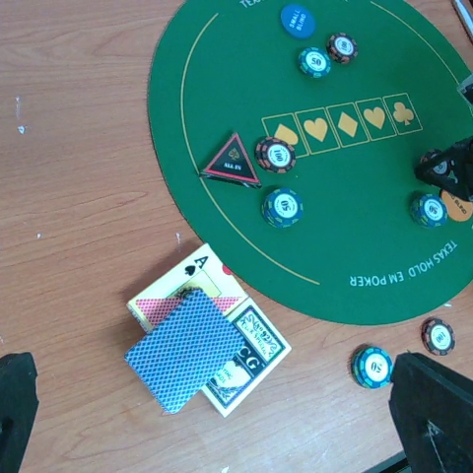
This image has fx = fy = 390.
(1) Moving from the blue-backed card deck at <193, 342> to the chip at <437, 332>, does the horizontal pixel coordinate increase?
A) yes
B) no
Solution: A
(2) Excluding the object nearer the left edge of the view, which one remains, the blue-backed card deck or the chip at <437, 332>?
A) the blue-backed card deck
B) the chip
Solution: B
